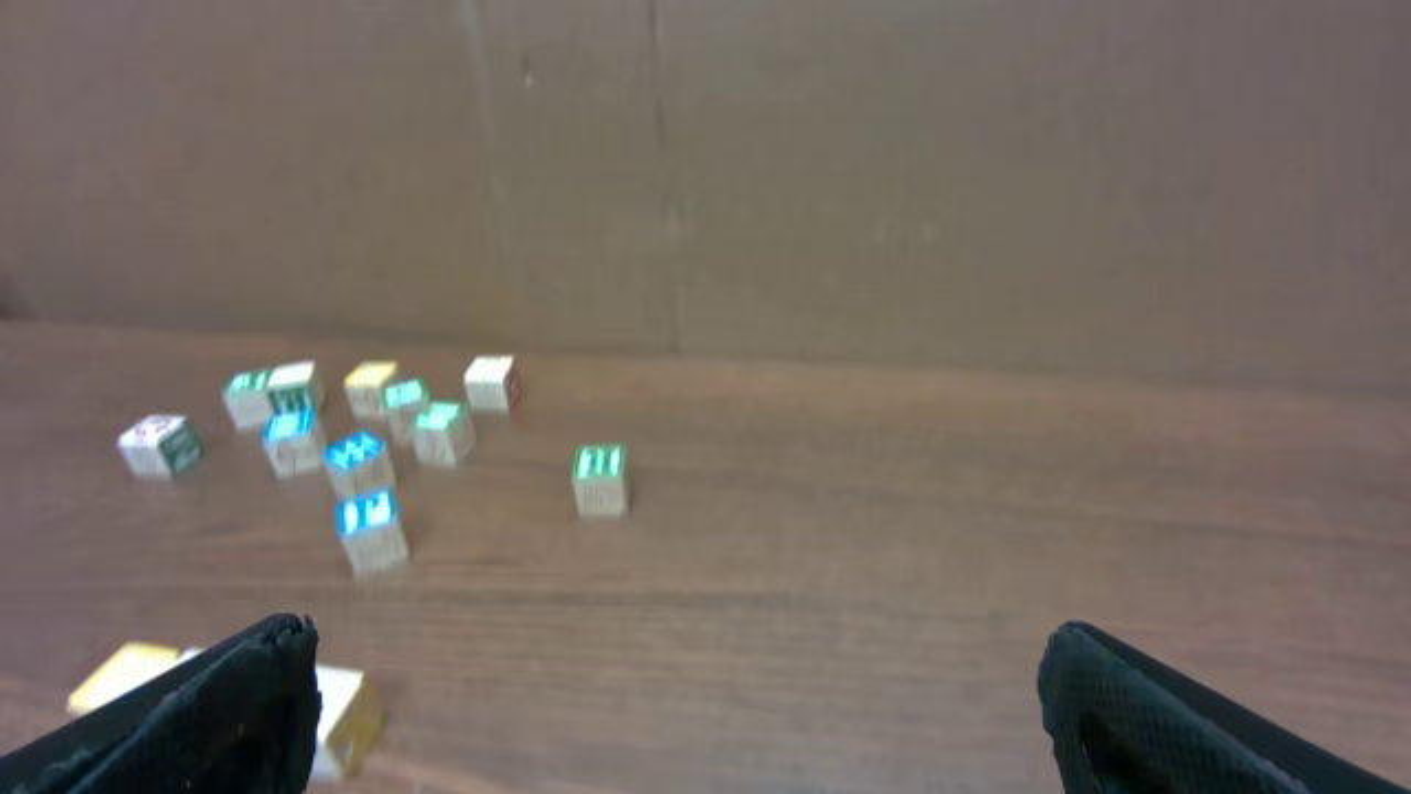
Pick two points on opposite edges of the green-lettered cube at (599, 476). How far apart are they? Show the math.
True span ≈ 4.1 cm
Edge pixels: (599, 446), (599, 514)
Apparent span = 514 - 446 = 68 px
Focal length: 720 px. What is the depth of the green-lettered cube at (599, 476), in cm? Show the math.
Depth = focal length * true span / apparent span = 720 * 4.1 / 68 = 43.4 cm
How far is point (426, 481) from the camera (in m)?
0.469
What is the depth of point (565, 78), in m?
0.507
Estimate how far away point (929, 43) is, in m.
0.445
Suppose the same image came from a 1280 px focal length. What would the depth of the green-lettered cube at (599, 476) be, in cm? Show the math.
Depth = focal length * true span / apparent span = 1280 * 4.1 / 68 = 77.2 cm
